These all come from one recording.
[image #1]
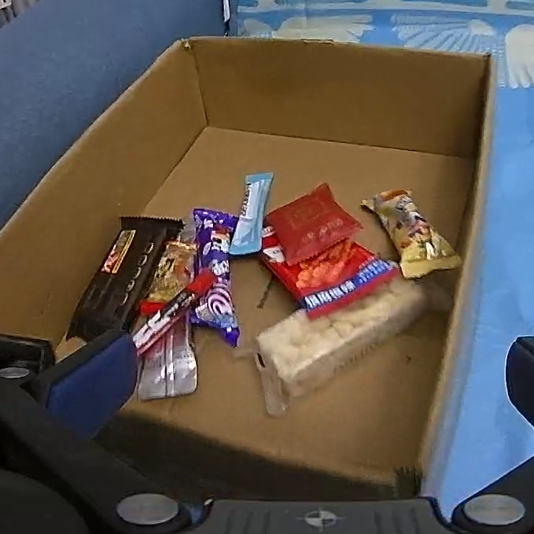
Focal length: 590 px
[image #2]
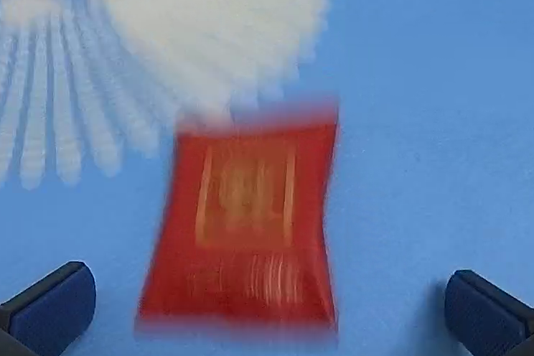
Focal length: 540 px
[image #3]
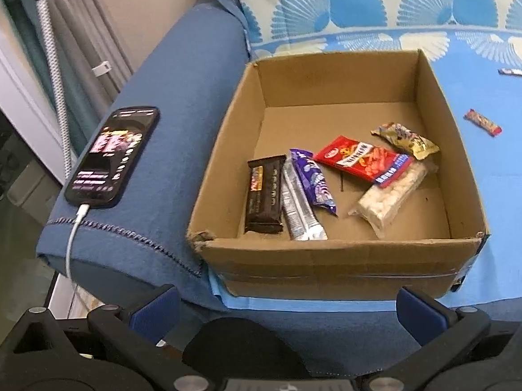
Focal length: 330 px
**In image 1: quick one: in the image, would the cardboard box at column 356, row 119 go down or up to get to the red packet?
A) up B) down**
B

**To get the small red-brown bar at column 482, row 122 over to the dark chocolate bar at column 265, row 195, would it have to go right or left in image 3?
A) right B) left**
B

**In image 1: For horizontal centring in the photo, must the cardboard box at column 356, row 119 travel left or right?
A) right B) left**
B

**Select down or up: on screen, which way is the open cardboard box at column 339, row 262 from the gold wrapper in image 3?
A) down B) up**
A

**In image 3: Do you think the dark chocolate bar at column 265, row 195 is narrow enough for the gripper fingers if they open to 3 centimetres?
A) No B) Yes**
A

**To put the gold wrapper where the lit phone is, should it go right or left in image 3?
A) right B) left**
B

